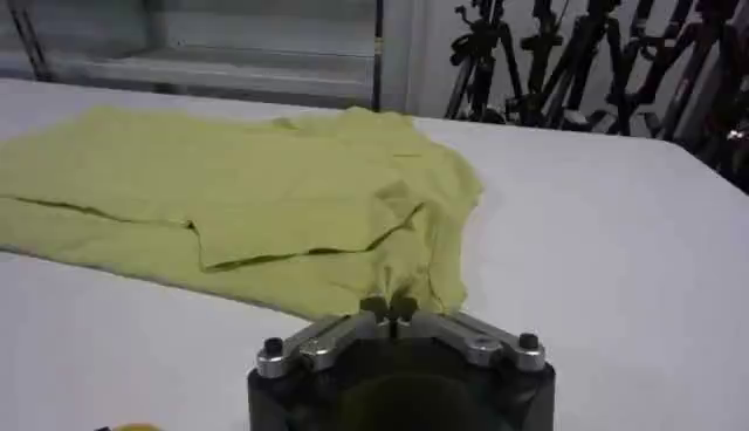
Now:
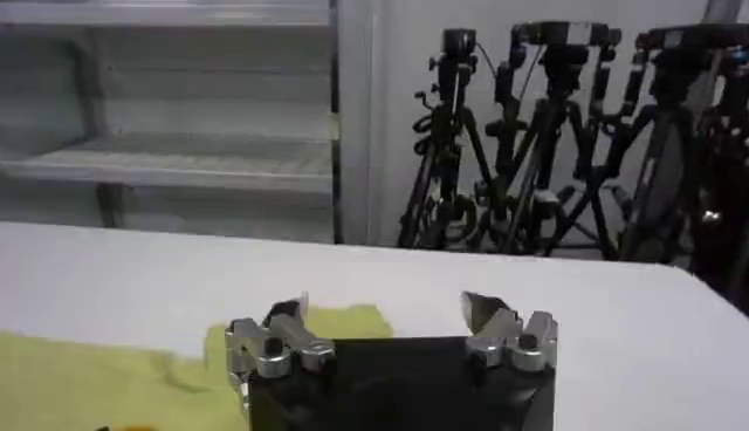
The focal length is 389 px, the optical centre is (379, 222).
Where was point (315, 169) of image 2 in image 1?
[355, 77]
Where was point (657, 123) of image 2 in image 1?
[699, 42]
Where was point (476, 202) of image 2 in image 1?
[506, 118]
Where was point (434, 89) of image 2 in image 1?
[474, 4]
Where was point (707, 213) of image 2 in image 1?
[732, 133]
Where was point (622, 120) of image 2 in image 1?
[665, 43]
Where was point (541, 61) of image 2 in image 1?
out of view
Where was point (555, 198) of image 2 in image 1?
[585, 120]
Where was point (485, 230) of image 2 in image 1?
hidden
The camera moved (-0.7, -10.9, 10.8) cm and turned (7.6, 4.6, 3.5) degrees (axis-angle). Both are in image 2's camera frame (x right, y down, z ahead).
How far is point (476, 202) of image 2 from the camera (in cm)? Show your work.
Match in image 1: (506, 118)
Lens distortion: small
Corrected for the turn = (506, 118) rotated by (-7.6, -4.6, -3.5) degrees = (465, 167)
Parallax in y = 167 - 202 = -35 px
Pixels from centre = 167 - 222 = -55 px
Depth = (focal length * move down - pixels from centre * move ahead) / parallax = (389 * (-10.9) - (-55) * 10.8) / (-35) = (-4240.1 - (-594)) / (-35) = -3646.1 / (-35) = 104.2 cm
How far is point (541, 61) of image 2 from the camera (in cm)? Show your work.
Match in image 1: out of view, so can't triangulate
Depth: about 96.6 cm
